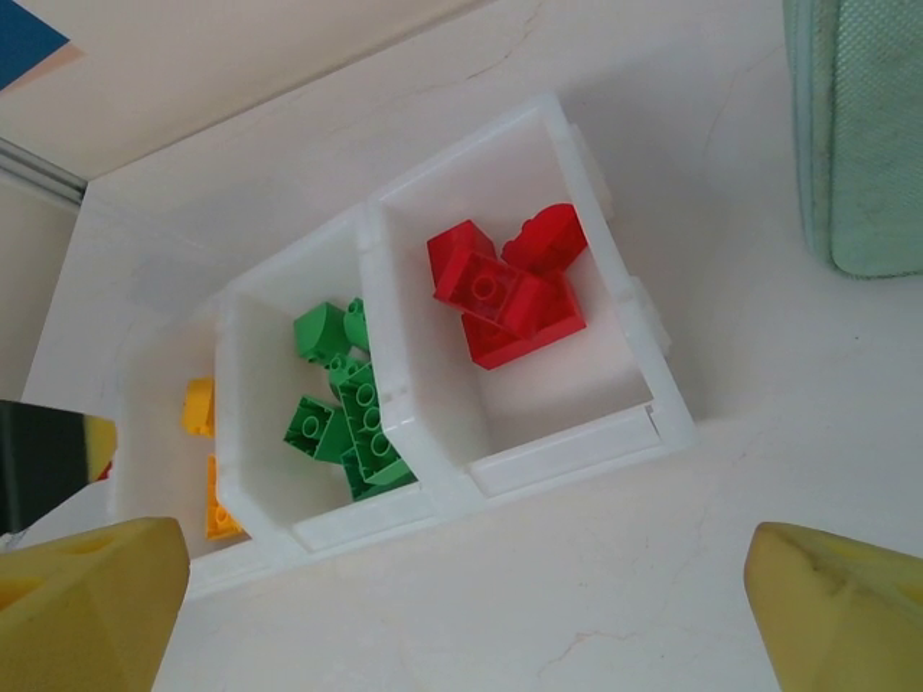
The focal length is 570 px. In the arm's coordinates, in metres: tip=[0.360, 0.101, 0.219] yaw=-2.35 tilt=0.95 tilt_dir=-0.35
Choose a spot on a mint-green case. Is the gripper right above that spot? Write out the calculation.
Mint-green case: at (854, 49)
Going straight down, the gripper lands at: (687, 557)
Error right in the image ≈ 0.078 m
Error up in the image ≈ 0.110 m
Image right, in the arm's axes = (cos(yaw), sin(yaw)) = (cos(-2.35), sin(-2.35)) = (-0.703, -0.711)
Image up, in the arm's axes = (-sin(yaw), cos(yaw)) = (0.711, -0.703)
Move = error right · image right + error up · image up = 0.078 · (-0.703, -0.711) + 0.110 · (0.711, -0.703) = (0.023, -0.133) m
Target = tip + move = (0.360, 0.101) + (0.023, -0.133) = (0.383, -0.032) m
Length of the move = √(0.023² + (-0.133)²) = 0.135 m
Lined up (within 0.02 m)? 0.135 ≥ 0.02, so no
